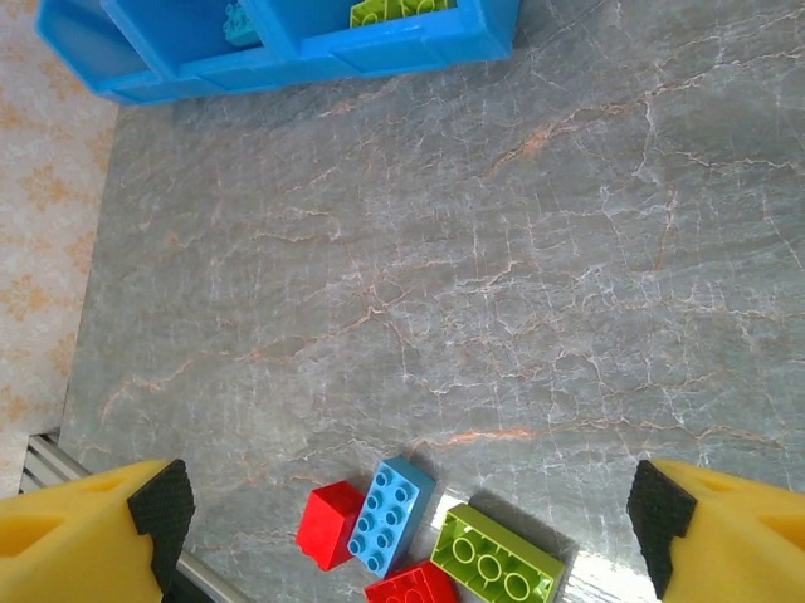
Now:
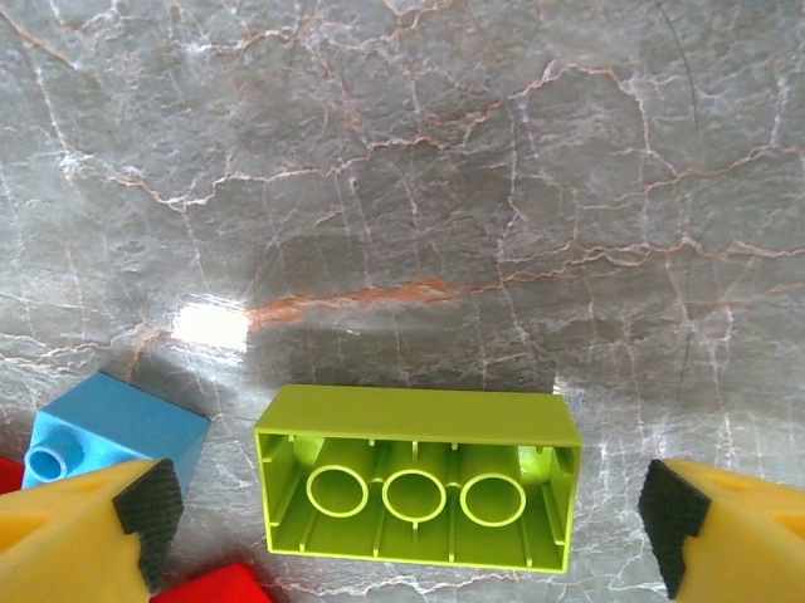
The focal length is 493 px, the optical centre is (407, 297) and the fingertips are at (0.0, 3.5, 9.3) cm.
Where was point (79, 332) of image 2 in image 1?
[395, 438]
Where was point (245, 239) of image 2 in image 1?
[458, 407]
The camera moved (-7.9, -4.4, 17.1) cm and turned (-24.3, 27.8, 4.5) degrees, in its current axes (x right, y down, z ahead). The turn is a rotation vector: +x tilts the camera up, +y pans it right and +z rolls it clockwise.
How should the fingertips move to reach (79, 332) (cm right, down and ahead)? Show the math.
Same point in image 1: (395, 438)
Lens distortion: small
With the camera's turn undone = (395, 438) rotated by (24.3, -27.8, -4.5) degrees = (137, 236)
Disparity in y = 236 − 332 = -96 px
Pixels from centre = 236 − 297 = -61 px
Depth = (focal length × move down − pixels from centre × move ahead) / disparity = (493 × (-4.4) − (-61) × 17.1) / (-96) = (-2169.2 − (-1043.1)) / (-96) = -1126.1 / (-96) = 11.7 cm
Right of the camera = (x − centre x) × depth / focal length = (79 − 407) × 11.7 / 493 = -7.8 cm
Down from the camera = (y − centre y) × depth / focal length = (332 − 297) × 11.7 / 493 = 0.8 cm
From the fingertips = (right, down, depth) − fingertips = (-7.8, 0.8, 11.7) − (0.0, 3.5, 9.3) = (-7.8, -2.7, 2.4) cm
Is that point where the fingertips would close? no
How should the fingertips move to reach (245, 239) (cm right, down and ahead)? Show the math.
Same point in image 1: (458, 407)
Lens distortion: small
With the camera's turn undone = (458, 407) rotated by (24.3, -27.8, -4.5) degrees = (206, 196)
Disparity in y = 196 − 239 = -43 px
Pixels from centre = 196 − 297 = -101 px
Depth = (focal length × move down − pixels from centre × move ahead) / disparity = (493 × (-4.4) − (-101) × 17.1) / (-43) = (-2169.2 − (-1727.1)) / (-43) = -442.1 / (-43) = 10.3 cm
Right of the camera = (x − centre x) × depth / focal length = (245 − 407) × 10.3 / 493 = -3.4 cm
Down from the camera = (y − centre y) × depth / focal length = (239 − 297) × 10.3 / 493 = -1.2 cm
From the fingertips = (right, down, depth) − fingertips = (-3.4, -1.2, 10.3) − (0.0, 3.5, 9.3) = (-3.4, -4.7, 1.0) cm
Is that point where the fingertips would close? no
